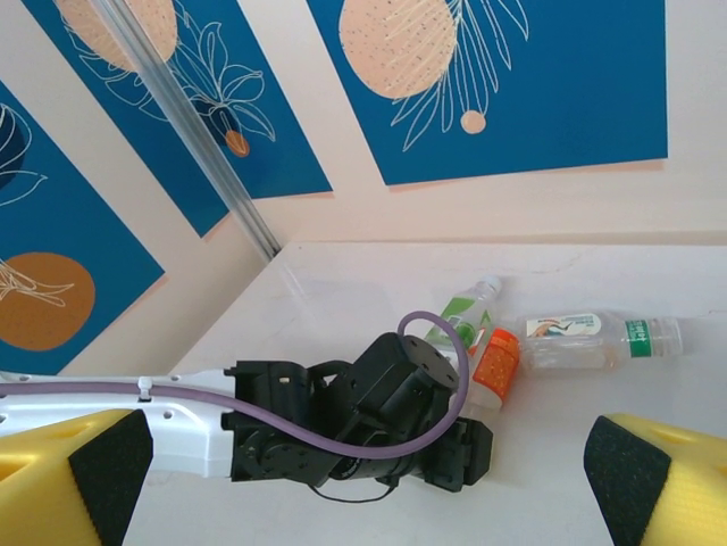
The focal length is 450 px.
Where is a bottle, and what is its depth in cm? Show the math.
Position in the image: (592, 340)
Edge pixels: (597, 311), (601, 368)
Apparent span = √((601 − 597)² + (368 − 311)²) = 57 px
Actual span ≈ 6.5 cm
Distance = focal length × actual span ÷ apparent span = 450 × 6.5 ÷ 57 = 51.3 cm
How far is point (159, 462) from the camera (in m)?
0.296
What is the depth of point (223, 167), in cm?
96.8
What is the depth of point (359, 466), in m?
0.333
